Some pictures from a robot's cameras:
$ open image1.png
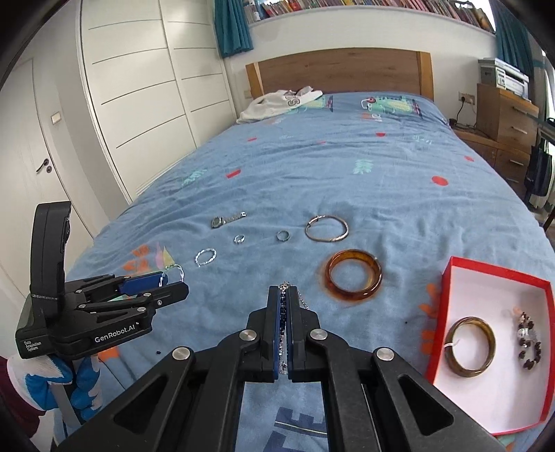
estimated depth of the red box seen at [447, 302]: 17.0 centimetres.
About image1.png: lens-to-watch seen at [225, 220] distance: 42.0 centimetres.
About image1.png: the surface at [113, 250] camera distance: 45.9 centimetres.
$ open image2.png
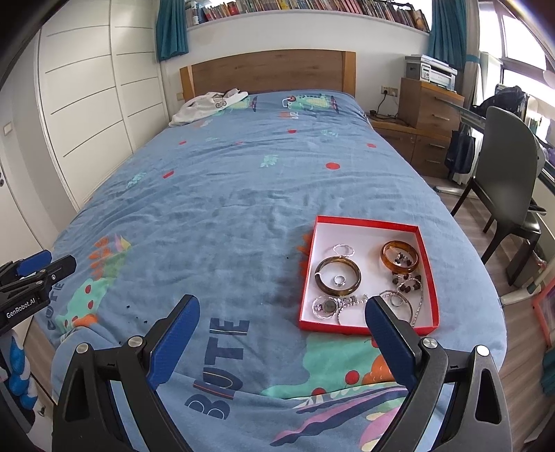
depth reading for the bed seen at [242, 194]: 51.5 centimetres.
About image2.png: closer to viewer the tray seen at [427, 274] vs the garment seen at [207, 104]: The tray.
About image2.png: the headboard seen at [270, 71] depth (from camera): 141.1 centimetres.
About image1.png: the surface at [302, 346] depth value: 7.4 centimetres.
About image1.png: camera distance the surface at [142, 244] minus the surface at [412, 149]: -12.9 centimetres.
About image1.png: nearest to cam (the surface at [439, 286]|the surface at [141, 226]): The surface at [439, 286].
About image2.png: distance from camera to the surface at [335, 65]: 132.3 centimetres.
